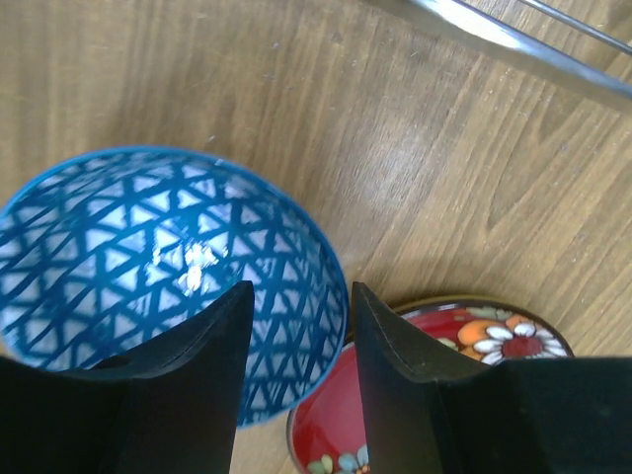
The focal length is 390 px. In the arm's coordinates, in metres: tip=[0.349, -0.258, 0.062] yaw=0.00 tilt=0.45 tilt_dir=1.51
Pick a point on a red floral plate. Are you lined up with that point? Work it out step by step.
Red floral plate: pixel (490, 331)
Where the gripper would land: (302, 263)
Error right in the picture: about 0.094 m
Error up in the picture: about -0.043 m
Picture right, in the arm's axes = (cos(yaw), sin(yaw)) = (cos(0.00), sin(0.00)) = (1.000, 0.000)
Picture up, in the arm's axes = (-sin(yaw), cos(yaw)) = (0.000, 1.000)
Move = error right * picture right + error up * picture up = 0.094 * (1.000, 0.000) + (-0.043) * (0.000, 1.000) = (0.094, -0.043) m
Goal = tip + move = (0.349, -0.258) + (0.094, -0.043) = (0.443, -0.301) m
Distance to move = sqrt(0.094^2 + (-0.043)^2) = 0.103 m
Lined up (within 0.02 m)? 0.103 >= 0.02, so no
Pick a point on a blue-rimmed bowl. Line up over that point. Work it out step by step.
Blue-rimmed bowl: pixel (121, 242)
Where the gripper would land: (302, 263)
Error right in the picture: about -0.080 m
Error up in the picture: about 0.008 m
Picture right, in the arm's axes = (cos(yaw), sin(yaw)) = (cos(0.00), sin(0.00)) = (1.000, 0.000)
Picture up, in the arm's axes = (-sin(yaw), cos(yaw)) = (0.000, 1.000)
Move = error right * picture right + error up * picture up = -0.080 * (1.000, 0.000) + 0.008 * (0.000, 1.000) = (-0.080, 0.008) m
Goal = tip + move = (0.349, -0.258) + (-0.080, 0.008) = (0.269, -0.250) m
Distance to move = sqrt((-0.080)^2 + 0.008^2) = 0.080 m
Lined up already (within 0.02 m)? 0.080 >= 0.02, so no
